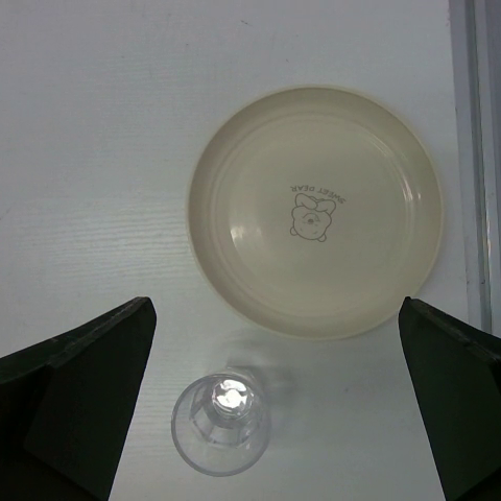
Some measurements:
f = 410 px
Judging by the image, how wide do you think the plate is, in cm? Tell me briefly. Something like 20.3 centimeters.
Could you estimate how far the plate is from the camera, in cm? Tell me briefly. About 33.5 centimeters.
